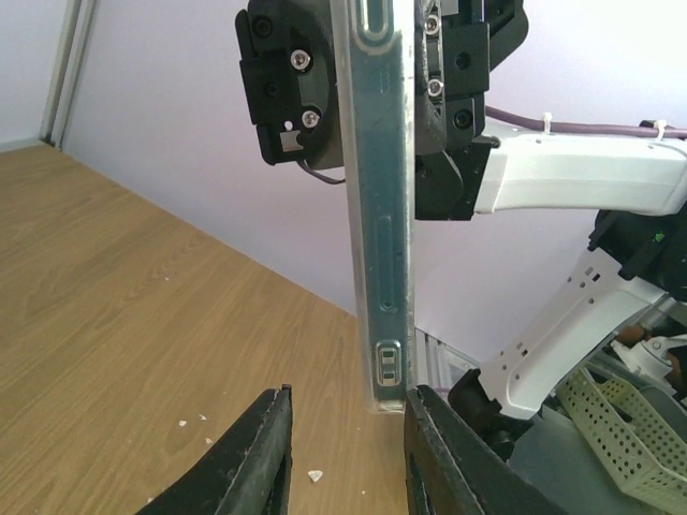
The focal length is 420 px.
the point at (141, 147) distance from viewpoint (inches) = 28.7
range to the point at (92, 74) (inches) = 27.1
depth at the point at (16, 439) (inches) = 13.1
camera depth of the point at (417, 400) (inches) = 3.3
